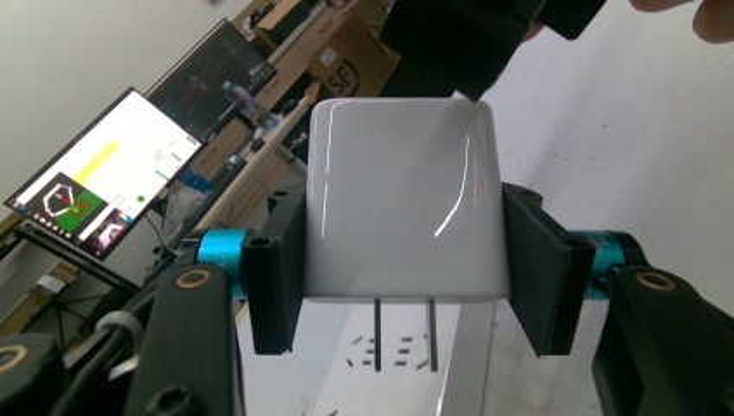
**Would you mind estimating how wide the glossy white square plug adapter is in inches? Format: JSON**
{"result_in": 1.5}

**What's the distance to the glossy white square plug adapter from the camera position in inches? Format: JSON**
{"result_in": 2.9}

